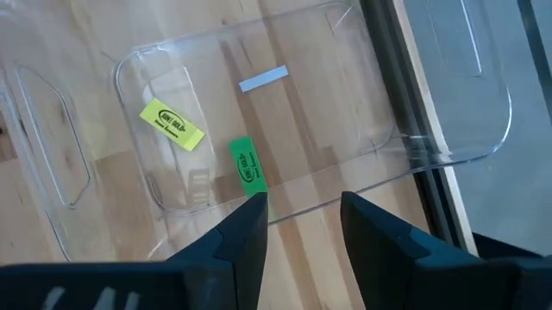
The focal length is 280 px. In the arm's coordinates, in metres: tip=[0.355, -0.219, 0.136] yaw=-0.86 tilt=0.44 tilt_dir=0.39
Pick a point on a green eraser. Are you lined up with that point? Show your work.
Green eraser: pixel (247, 165)
Going straight down, the gripper lands at: (270, 185)
Error right in the picture ~ -0.020 m
Error up in the picture ~ 0.018 m
Picture right, in the arm's axes = (cos(yaw), sin(yaw)) = (cos(-0.86), sin(-0.86)) = (0.652, -0.758)
Picture up, in the arm's axes = (-sin(yaw), cos(yaw)) = (0.758, 0.652)
Move = error right * picture right + error up * picture up = -0.020 * (0.652, -0.758) + 0.018 * (0.758, 0.652) = (0.001, 0.027) m
Goal = tip + move = (0.355, -0.219) + (0.001, 0.027) = (0.356, -0.192) m
Distance to move = sqrt(0.001**2 + 0.027**2) = 0.027 m
Lined up (within 0.02 m)? 0.027 >= 0.02, so no
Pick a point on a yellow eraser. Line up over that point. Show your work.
Yellow eraser: pixel (172, 125)
Going straight down, the gripper lands at: (270, 185)
Error right in the picture ~ -0.083 m
Error up in the picture ~ 0.051 m
Picture right, in the arm's axes = (cos(yaw), sin(yaw)) = (cos(-0.86), sin(-0.86)) = (0.652, -0.758)
Picture up, in the arm's axes = (-sin(yaw), cos(yaw)) = (0.758, 0.652)
Move = error right * picture right + error up * picture up = -0.083 * (0.652, -0.758) + 0.051 * (0.758, 0.652) = (-0.015, 0.096) m
Goal = tip + move = (0.355, -0.219) + (-0.015, 0.096) = (0.340, -0.123) m
Distance to move = sqrt((-0.015)**2 + 0.096**2) = 0.097 m
Already lined up (within 0.02 m)? 0.097 >= 0.02, so no
